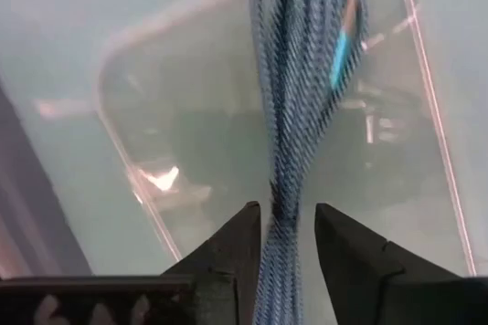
the bin @ (132, 180) lateral side	left
